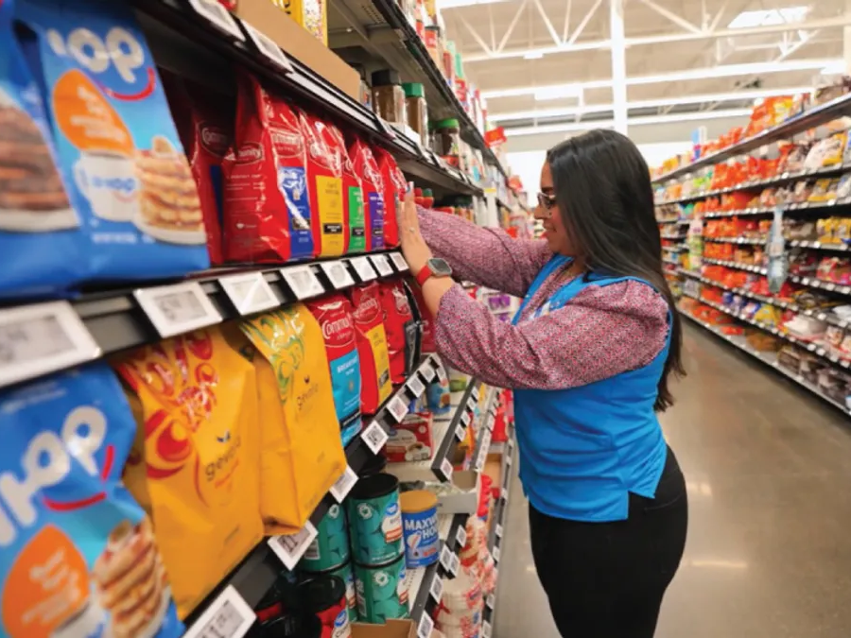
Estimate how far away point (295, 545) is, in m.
0.84
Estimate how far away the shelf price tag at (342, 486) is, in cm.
101.5
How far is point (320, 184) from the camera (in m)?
1.03
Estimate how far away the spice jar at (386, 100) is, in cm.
180.5
